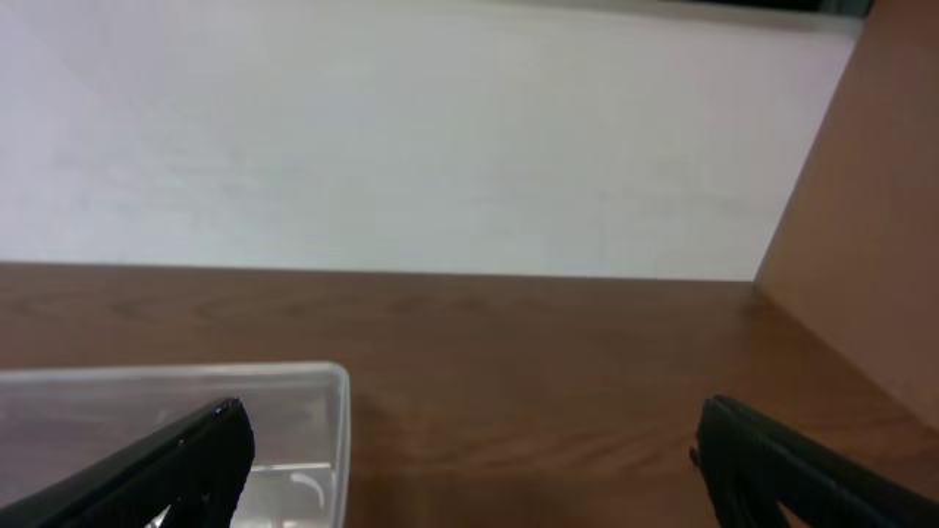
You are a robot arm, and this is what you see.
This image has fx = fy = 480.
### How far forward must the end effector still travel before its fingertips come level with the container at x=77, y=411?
About 18.5 centimetres.

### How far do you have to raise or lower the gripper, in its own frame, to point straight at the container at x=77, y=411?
Move 16.3 centimetres down.

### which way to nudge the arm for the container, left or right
Left, I think.

